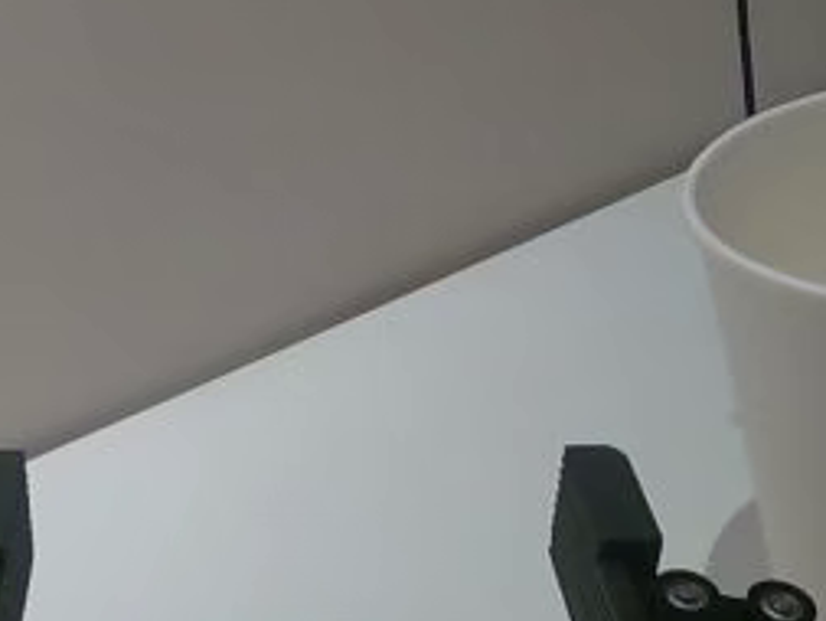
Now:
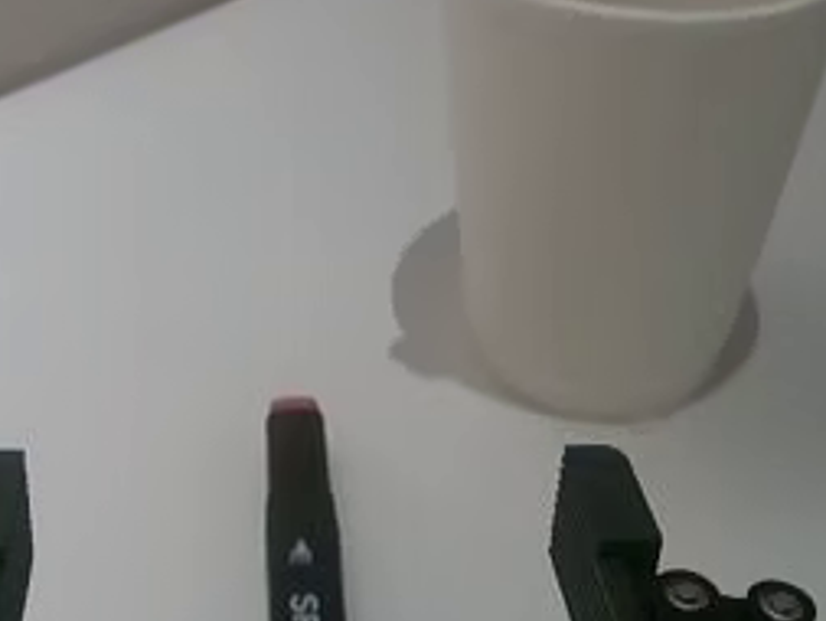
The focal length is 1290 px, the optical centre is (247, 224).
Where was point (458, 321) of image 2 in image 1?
out of view
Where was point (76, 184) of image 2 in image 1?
[395, 437]
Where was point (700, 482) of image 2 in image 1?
out of view
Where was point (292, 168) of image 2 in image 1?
[622, 424]
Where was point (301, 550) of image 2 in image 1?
out of view
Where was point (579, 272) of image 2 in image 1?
out of view
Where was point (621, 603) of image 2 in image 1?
on the gripper
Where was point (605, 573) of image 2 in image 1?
on the gripper
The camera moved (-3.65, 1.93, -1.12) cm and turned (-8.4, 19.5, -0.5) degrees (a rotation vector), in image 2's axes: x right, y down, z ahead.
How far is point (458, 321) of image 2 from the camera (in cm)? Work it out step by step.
Match in image 1: out of view, so can't triangulate
Depth by eye ≈ 33.5 cm
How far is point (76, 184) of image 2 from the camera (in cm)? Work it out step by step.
Match in image 1: (395, 437)
Lens distortion: small
With the camera's turn undone = (395, 437) rotated by (8.4, -19.5, 0.5) degrees = (-51, 246)
Disparity in x = -51 - 76 = -127 px
Pixels from centre = -51 - 247 = -298 px
Depth = (focal length · move right - pixels from centre · move ahead) / disparity = (1290 · (-3.65) - (-298) · (-1.12)) / (-127) = (-4708.5 - 333.76) / (-127) = -5042.26 / (-127) = 39.7 cm
